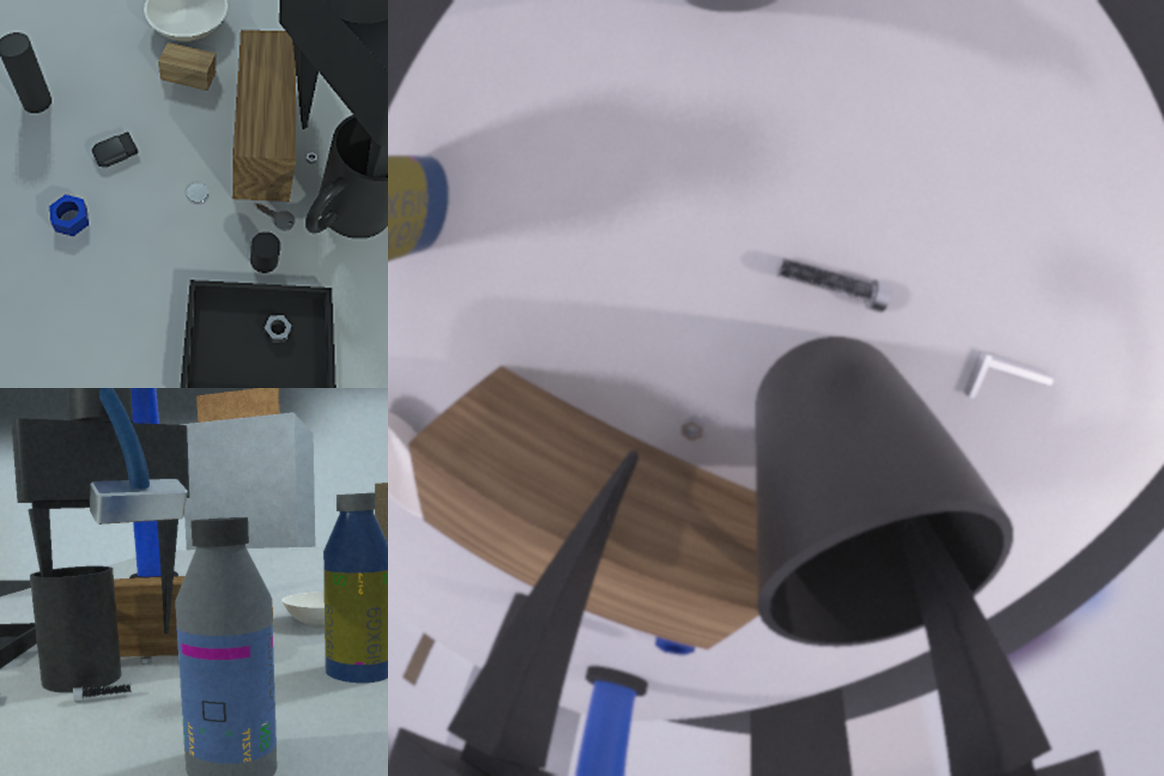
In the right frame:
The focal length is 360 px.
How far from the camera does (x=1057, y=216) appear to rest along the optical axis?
0.12m

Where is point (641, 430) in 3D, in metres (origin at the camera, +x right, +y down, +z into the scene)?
(-0.065, 0.021, 0.162)

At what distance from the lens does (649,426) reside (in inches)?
6.32

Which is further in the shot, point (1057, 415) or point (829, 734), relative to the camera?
point (829, 734)

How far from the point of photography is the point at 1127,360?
16.3 centimetres

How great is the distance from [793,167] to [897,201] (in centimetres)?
4.3

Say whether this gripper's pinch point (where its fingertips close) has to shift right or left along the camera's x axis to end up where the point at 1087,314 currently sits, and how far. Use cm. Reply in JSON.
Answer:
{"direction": "right", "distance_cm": 18.5}

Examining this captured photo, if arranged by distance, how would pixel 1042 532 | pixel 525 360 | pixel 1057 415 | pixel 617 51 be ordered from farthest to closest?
pixel 1042 532 → pixel 1057 415 → pixel 525 360 → pixel 617 51

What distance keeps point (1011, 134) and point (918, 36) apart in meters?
0.06

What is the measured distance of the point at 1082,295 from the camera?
141 millimetres

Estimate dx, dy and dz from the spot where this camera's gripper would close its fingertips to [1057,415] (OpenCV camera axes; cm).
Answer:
(18.3, -1.2, 3.7)

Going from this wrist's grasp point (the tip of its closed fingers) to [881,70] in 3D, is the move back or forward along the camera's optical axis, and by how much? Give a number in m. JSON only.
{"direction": "back", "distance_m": 0.043}

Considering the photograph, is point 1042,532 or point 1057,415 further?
point 1042,532

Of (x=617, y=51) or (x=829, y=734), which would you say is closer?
(x=617, y=51)

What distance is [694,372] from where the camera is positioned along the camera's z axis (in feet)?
0.49

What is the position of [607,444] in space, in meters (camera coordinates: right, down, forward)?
(-0.076, 0.025, 0.148)

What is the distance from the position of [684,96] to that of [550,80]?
6.2 centimetres

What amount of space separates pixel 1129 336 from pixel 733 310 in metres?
0.26

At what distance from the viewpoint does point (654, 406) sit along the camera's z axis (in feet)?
0.51

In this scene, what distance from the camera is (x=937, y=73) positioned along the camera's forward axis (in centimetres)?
9.5

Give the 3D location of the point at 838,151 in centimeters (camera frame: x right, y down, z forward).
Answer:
(2.5, -8.8, 11.2)

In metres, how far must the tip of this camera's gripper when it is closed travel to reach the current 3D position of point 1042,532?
0.28

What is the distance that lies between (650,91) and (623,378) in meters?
0.12

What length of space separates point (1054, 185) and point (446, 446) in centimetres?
28.4

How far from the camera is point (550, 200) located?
0.11 meters

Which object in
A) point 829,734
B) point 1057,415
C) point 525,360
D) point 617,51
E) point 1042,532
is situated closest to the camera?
point 617,51

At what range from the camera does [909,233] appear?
12.8 centimetres
